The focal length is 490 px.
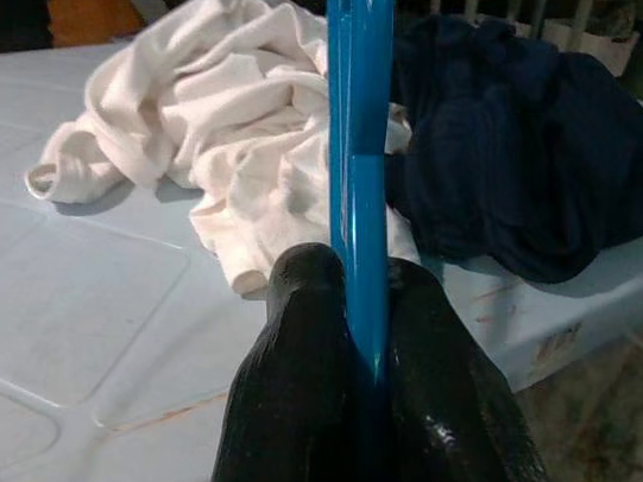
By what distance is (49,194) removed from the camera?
0.985 feet

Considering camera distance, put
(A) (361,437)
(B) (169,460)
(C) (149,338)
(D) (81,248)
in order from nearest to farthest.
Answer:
(A) (361,437)
(B) (169,460)
(C) (149,338)
(D) (81,248)

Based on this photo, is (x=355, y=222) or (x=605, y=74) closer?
(x=355, y=222)

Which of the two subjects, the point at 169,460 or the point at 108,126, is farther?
the point at 108,126

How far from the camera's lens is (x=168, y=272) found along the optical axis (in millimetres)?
259

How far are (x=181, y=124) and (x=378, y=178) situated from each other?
0.253m

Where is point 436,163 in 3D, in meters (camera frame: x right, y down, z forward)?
(0.056, -0.038, 0.234)

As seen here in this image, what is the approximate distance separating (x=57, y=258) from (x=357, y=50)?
25.4cm

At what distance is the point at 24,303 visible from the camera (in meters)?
0.239

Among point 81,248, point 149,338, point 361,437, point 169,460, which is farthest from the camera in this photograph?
point 81,248

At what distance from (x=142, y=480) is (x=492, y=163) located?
0.623 ft

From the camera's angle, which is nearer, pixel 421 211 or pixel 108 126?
pixel 421 211

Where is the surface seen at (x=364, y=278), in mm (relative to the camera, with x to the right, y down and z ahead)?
(6, 5, 71)

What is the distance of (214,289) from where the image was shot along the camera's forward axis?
9.73 inches

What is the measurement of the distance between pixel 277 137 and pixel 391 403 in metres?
0.232

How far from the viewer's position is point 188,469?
16.8 centimetres

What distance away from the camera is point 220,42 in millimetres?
300

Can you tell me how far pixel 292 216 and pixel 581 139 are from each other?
15.5 centimetres

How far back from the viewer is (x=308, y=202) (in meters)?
0.247

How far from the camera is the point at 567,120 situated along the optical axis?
0.255 metres

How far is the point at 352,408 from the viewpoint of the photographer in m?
0.064

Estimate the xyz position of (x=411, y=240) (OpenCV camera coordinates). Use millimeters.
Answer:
(46, 0, 246)

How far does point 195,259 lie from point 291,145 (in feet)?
0.277
